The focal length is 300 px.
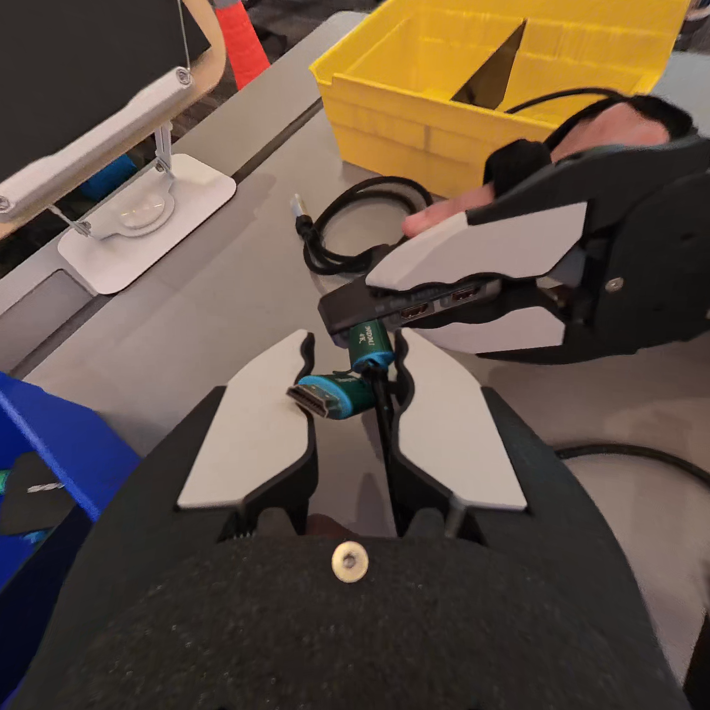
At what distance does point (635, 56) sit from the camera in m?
0.301

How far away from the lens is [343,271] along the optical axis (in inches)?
12.44

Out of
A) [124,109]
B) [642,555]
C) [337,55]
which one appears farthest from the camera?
[337,55]

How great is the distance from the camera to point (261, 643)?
41mm

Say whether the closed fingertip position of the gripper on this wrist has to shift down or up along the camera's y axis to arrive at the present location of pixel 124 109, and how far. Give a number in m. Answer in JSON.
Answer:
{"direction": "up", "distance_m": 0.203}

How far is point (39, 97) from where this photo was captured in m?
0.235

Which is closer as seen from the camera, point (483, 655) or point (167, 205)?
point (483, 655)

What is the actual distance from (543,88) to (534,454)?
48.7cm

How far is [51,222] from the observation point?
1465 mm

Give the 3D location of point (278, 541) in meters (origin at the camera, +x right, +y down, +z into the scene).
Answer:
(-0.013, 0.032, 0.051)

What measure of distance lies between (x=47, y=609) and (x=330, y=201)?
44.1 centimetres

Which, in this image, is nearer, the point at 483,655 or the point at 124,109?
the point at 483,655

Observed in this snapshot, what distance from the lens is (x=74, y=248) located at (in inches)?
15.60

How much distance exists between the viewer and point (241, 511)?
0.201ft

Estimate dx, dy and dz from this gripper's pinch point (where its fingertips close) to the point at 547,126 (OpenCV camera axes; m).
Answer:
(0.144, -0.160, 0.079)

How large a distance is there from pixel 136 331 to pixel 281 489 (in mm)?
353

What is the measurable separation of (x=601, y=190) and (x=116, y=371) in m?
0.404

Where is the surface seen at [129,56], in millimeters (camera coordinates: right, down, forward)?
(-196, -259, 259)

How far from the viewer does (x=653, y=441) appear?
0.221 metres

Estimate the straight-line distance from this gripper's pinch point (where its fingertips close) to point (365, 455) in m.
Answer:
0.139

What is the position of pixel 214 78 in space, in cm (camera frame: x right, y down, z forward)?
(-14.4, -28.3, 30.6)

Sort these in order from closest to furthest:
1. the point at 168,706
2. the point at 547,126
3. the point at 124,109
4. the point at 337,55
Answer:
1. the point at 168,706
2. the point at 547,126
3. the point at 124,109
4. the point at 337,55

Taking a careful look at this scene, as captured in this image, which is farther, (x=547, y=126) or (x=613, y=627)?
(x=547, y=126)

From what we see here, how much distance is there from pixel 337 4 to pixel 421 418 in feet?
10.457

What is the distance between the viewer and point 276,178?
402 mm

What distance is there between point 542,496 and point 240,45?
209.6 cm

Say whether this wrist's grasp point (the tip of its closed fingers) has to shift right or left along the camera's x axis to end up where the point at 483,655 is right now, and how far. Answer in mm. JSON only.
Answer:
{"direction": "right", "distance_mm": 18}
